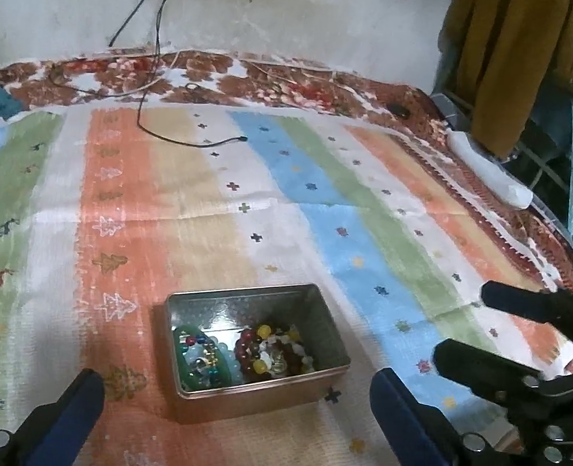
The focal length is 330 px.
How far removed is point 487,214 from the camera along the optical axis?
80.0 cm

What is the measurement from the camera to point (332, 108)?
38.88 inches

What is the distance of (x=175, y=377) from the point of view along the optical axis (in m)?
0.199

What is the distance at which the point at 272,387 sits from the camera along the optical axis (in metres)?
0.222

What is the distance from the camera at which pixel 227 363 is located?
0.285 m

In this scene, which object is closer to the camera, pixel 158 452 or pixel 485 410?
pixel 158 452

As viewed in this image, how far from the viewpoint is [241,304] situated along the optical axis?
289 mm

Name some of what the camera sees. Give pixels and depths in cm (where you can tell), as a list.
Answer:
- black cable (200, 145)
- metal tin (316, 319): 30.3 cm
- striped cloth (177, 196): 45.4 cm

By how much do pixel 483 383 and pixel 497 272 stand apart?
598mm

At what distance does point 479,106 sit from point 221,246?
1156 millimetres

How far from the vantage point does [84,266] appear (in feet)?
1.016

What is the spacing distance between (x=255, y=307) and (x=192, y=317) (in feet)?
0.192

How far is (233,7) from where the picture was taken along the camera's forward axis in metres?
0.888

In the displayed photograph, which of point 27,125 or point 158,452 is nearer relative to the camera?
point 158,452

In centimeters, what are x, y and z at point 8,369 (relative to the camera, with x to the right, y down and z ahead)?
(-24.2, 11.3, 19.4)

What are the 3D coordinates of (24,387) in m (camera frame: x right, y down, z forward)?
(-0.218, 0.125, 0.190)

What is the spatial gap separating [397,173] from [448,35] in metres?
0.932

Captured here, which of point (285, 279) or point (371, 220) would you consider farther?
point (371, 220)
